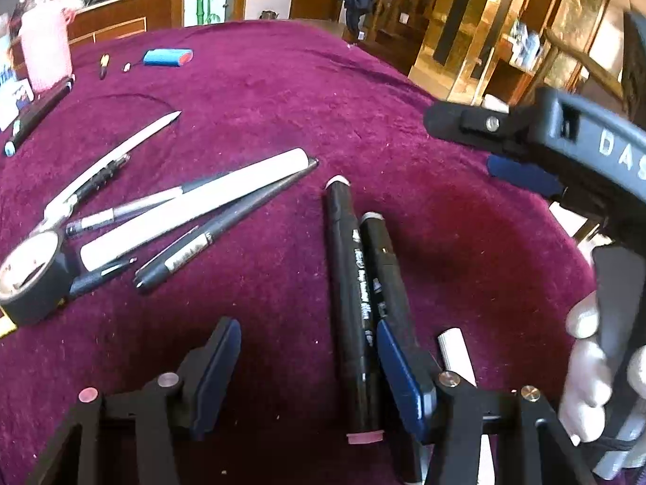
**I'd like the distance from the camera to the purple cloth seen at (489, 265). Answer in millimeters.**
Depth: 174mm.

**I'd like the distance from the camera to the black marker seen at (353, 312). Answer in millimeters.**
Depth: 124mm.

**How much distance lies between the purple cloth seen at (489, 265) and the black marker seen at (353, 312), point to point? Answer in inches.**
Approximately 4.7in.

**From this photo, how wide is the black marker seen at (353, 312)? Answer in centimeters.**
About 1.7cm, judging by the image.

